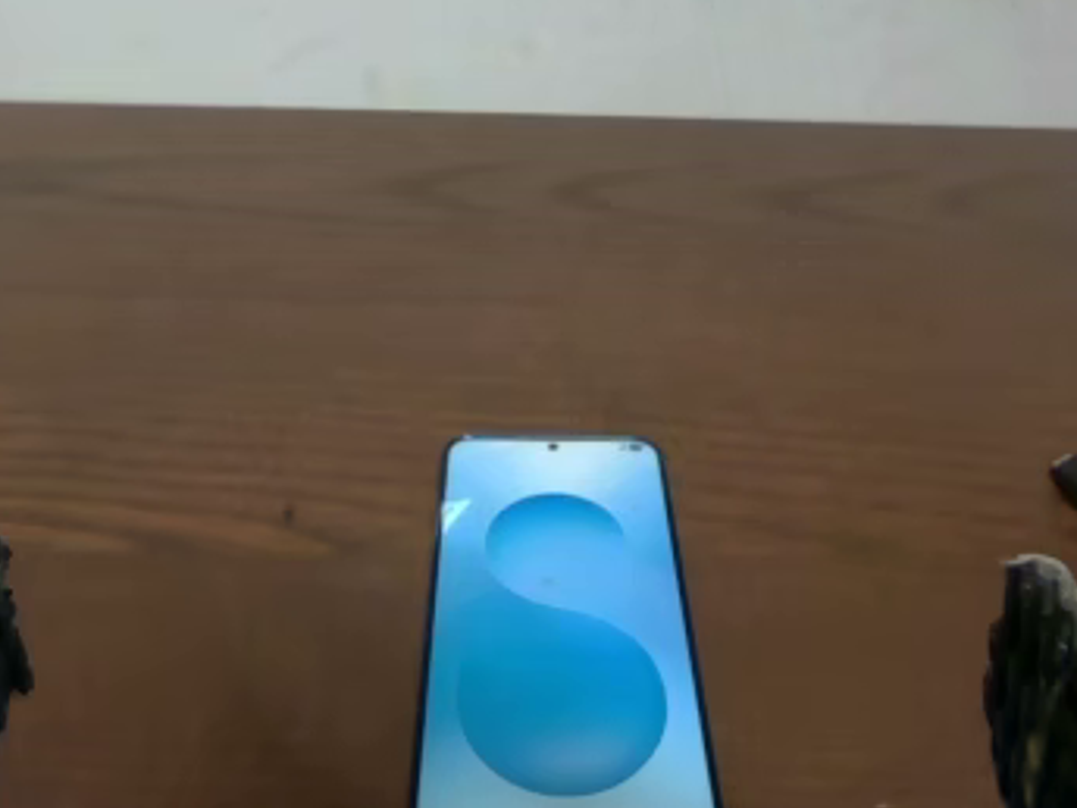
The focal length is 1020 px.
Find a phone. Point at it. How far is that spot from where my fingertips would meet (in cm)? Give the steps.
Where the fingertips would meet: pixel (507, 633), depth ≈ 9.5 cm
Phone: pixel (561, 743), depth ≈ 25.7 cm
Forward = object depth − fingertip depth = 25.7 − 9.5 = 16.2 cm
Right of the fingertips ≈ 1.2 cm
Down from the fingertips ≈ 8.6 cm
Total distance = √(forward² + right² + down²) = √(16.2² + 1.2² + 8.6²) = 18.4 cm
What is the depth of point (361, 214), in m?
0.508
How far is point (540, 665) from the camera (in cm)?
27.7
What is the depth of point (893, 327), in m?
0.438
